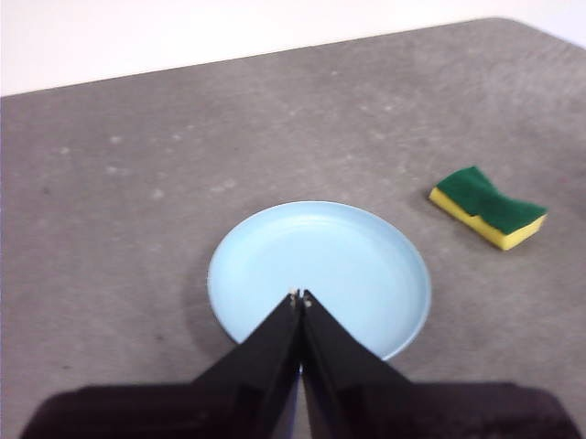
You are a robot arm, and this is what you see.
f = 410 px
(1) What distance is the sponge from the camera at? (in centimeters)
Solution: The camera is 45.2 cm from the sponge.
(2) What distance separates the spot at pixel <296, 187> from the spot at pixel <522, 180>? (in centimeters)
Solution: Close to 29.6 cm.
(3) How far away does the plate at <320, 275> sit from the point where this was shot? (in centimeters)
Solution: Looks like 41.0 cm.
